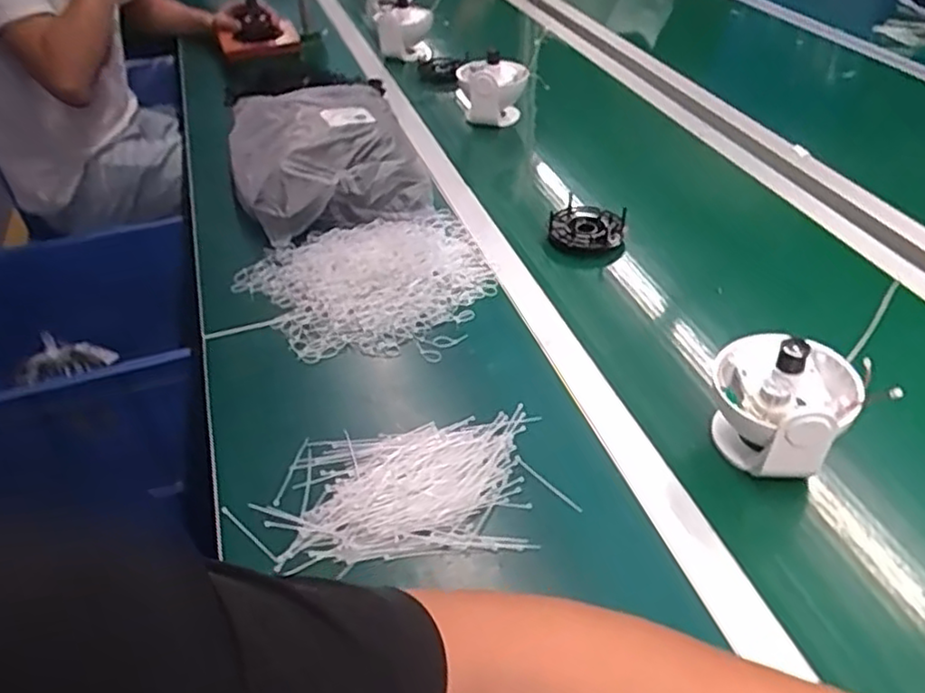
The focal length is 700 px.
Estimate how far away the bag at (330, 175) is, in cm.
102.3
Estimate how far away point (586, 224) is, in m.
0.918
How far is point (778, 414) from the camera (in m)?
0.568
